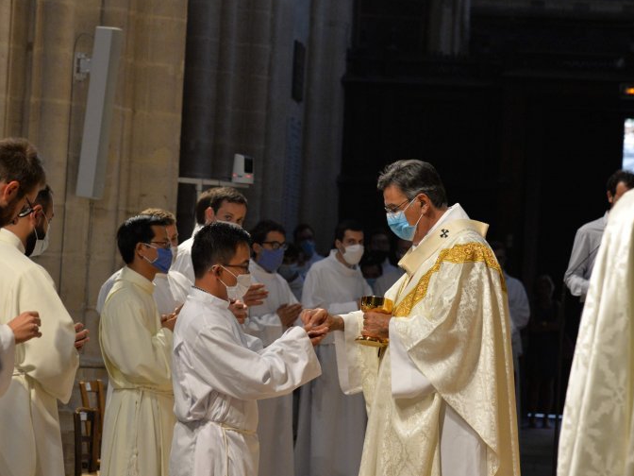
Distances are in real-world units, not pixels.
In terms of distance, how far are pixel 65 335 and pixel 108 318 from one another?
132 centimetres

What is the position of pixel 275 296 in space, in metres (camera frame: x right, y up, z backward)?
(-0.26, -0.36, -9.25)

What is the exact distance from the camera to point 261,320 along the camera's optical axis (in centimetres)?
885

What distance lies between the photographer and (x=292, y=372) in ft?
17.2

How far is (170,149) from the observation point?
8942 mm

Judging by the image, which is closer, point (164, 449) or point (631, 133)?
point (164, 449)

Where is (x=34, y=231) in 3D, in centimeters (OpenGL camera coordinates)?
(-109, 2, -567)

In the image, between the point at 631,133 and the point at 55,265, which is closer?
the point at 55,265

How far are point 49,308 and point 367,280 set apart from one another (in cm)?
775

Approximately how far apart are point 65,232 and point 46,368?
11.9ft

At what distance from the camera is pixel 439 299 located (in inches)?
216

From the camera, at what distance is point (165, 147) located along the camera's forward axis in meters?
8.93

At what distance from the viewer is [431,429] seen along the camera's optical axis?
547cm

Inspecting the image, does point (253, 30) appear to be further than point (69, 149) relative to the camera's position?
Yes

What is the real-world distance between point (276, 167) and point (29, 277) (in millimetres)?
10175

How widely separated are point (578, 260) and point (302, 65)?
8.42 m

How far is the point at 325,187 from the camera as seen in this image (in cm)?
1837

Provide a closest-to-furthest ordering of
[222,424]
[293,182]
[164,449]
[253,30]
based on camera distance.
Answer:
[222,424], [164,449], [253,30], [293,182]

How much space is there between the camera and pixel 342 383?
19.3 ft

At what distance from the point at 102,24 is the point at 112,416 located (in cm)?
311

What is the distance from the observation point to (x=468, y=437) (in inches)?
215

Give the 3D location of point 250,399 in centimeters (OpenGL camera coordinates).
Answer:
(-24, -58, -535)

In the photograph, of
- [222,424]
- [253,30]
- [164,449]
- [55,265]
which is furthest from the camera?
[253,30]
